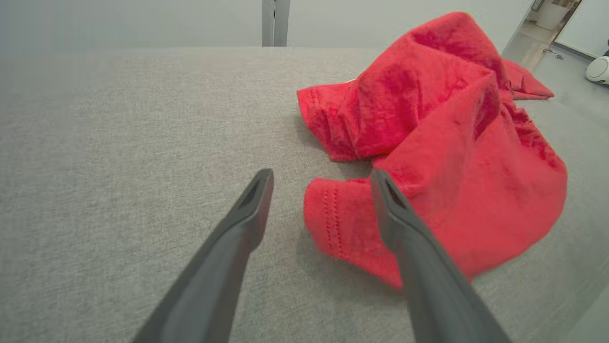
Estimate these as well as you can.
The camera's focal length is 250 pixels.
- How far back from the lens is point (570, 257)? Report lengths in centimetres.
= 19.8
- Distance from point (570, 257) to point (264, 274)? Report lengths in centimetres.
= 26.1
- is point (167, 130) behind point (94, 311) depth-wise
Reply YES or NO.
= YES.
